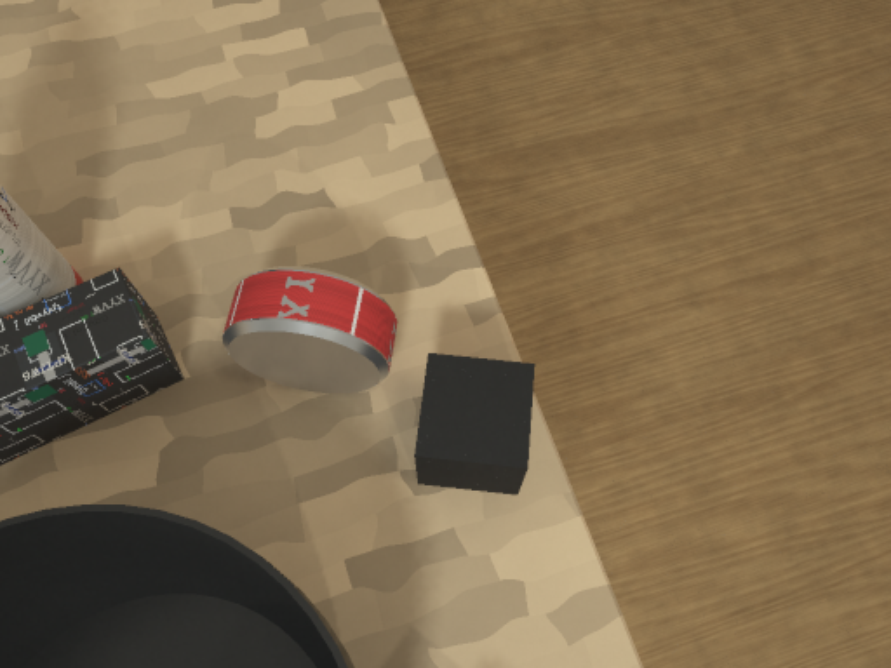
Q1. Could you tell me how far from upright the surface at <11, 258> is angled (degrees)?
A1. ~0°

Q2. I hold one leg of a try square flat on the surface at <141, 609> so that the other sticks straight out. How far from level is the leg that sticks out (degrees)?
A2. ~90°

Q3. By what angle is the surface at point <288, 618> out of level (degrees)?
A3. ~69°

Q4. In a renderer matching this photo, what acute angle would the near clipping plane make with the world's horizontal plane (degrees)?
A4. ~25°

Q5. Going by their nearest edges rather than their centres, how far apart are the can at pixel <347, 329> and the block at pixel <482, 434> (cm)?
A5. ~1.9 cm

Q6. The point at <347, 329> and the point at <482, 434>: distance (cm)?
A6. ~8.0 cm

